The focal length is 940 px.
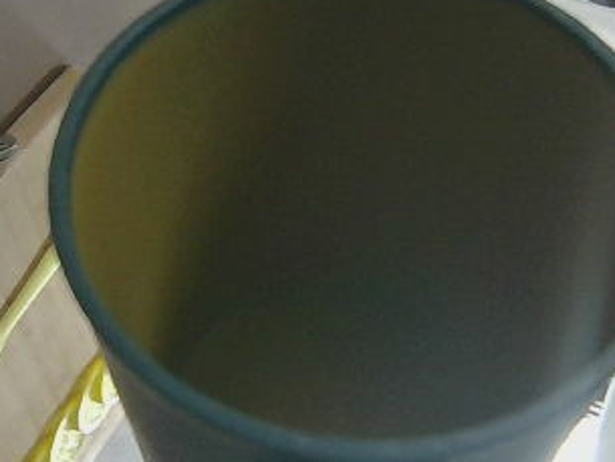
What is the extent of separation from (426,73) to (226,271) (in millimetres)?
58

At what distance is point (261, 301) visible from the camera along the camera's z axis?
18.5 cm

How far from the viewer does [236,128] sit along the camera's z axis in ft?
0.50

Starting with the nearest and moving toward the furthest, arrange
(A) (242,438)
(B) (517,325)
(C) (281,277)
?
(A) (242,438)
(B) (517,325)
(C) (281,277)

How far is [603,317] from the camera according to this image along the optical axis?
0.426 feet

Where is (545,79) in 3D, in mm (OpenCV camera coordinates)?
(33, -21, 131)

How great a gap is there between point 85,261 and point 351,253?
70mm

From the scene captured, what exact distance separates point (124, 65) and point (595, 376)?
71 millimetres

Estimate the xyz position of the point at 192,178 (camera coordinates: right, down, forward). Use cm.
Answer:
(-1.9, -0.9, 15.5)

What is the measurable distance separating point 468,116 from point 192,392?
0.228 ft

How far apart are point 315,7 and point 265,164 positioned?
0.107 ft

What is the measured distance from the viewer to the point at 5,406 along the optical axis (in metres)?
0.58

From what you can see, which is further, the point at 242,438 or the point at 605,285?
the point at 605,285

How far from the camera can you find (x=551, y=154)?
0.451 ft

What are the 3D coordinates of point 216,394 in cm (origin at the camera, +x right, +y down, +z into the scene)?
(-1.8, 3.3, 19.1)

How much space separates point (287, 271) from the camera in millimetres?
180

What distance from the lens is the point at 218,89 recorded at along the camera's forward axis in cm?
14.4

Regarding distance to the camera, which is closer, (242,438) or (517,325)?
(242,438)

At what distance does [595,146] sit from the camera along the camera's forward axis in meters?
0.13

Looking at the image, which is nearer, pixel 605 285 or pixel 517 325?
pixel 605 285

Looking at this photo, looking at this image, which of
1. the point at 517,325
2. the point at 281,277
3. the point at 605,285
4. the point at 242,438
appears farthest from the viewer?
the point at 281,277

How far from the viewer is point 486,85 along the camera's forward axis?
13.9 centimetres

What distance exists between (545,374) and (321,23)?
6.5 centimetres
